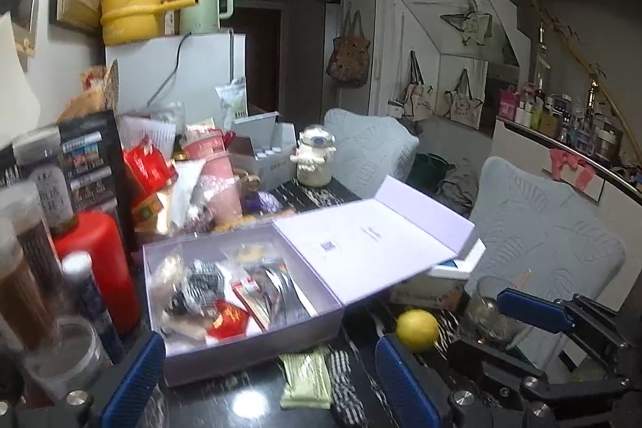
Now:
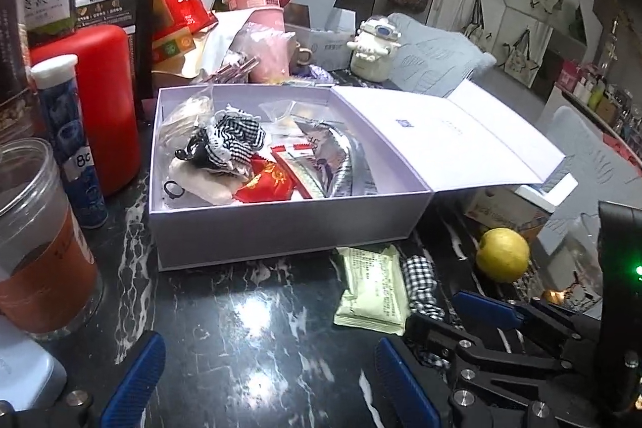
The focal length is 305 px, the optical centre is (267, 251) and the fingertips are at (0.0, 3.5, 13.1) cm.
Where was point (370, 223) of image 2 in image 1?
[303, 336]
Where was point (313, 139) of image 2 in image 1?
[257, 280]
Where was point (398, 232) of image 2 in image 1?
[327, 334]
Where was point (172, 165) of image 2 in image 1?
[163, 315]
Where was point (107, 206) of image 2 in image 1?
[123, 343]
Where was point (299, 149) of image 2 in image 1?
[252, 283]
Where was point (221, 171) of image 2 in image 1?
[197, 317]
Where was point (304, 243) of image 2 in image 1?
[258, 356]
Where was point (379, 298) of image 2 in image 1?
[310, 385]
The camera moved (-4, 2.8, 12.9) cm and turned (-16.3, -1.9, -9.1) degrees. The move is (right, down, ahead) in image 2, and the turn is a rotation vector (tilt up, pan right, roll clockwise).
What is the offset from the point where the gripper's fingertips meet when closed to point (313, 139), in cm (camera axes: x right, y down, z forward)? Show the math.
In image 1: (257, 280)
Lens distortion: too large to triangulate
Estimated depth ≈ 27.8 cm
Right of the camera ≈ 4.5 cm
Down from the camera ≈ -10.8 cm
Offset = (right, down, depth) − fingertips = (4.5, -10.8, 27.8) − (0.0, 3.5, 13.1) = (4.5, -14.3, 14.7) cm
Between the fingers? no
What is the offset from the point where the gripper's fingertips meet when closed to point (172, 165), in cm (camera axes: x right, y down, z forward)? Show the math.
In image 1: (163, 315)
Lens distortion: too large to triangulate
Estimated depth ≈ 23.8 cm
Right of the camera ≈ -7.9 cm
Down from the camera ≈ -7.2 cm
Offset = (right, down, depth) − fingertips = (-7.9, -7.2, 23.8) − (0.0, 3.5, 13.1) = (-7.9, -10.7, 10.7) cm
Between the fingers? no
